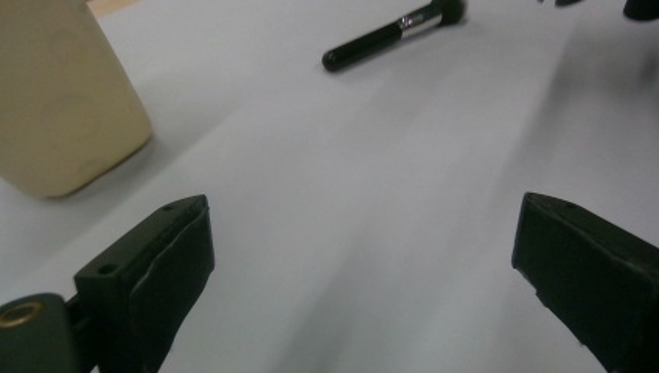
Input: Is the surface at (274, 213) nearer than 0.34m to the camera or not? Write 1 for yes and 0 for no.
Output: 1
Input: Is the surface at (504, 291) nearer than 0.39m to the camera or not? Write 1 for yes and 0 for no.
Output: 1
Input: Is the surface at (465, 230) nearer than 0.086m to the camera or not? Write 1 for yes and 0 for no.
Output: 0
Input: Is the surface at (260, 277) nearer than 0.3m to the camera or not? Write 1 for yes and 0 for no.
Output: 1
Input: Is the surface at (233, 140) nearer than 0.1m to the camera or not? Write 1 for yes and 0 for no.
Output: 0
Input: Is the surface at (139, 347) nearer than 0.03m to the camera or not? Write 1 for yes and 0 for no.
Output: 0
